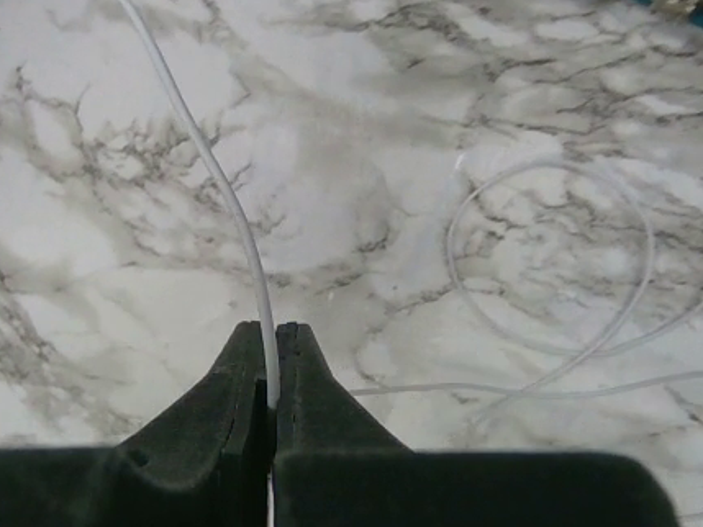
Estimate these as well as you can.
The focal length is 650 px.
What's the z-distance of the spot at (240,175) from the camera?
1) 19.6 inches
2) 12.5 inches
=> 2) 12.5 inches
What's the z-distance of the spot at (302,12) from the camera?
1) 23.3 inches
2) 44.8 inches
3) 12.1 inches
4) 86.3 inches
=> 3) 12.1 inches
What's the z-distance of the spot at (143,61) from the camera?
1) 7.5 inches
2) 13.3 inches
=> 2) 13.3 inches
What's the z-distance of the spot at (258,121) from the camera?
1) 12.4 inches
2) 33.2 inches
3) 20.3 inches
4) 54.4 inches
=> 1) 12.4 inches
What's the z-distance of the spot at (228,329) from the camera?
1) 21.8 inches
2) 7.3 inches
3) 12.6 inches
4) 4.2 inches
=> 3) 12.6 inches
What's the z-distance of the spot at (133,146) from the camera?
1) 13.4 inches
2) 7.7 inches
=> 1) 13.4 inches
How far apart, point to point, are the spot at (302,12) and the spot at (644,189)?
1) 6.8 inches
2) 14.5 inches
=> 1) 6.8 inches
how far is it the spot at (143,61) to the spot at (133,146)
1) 1.8 inches
2) 3.1 inches
=> 1) 1.8 inches
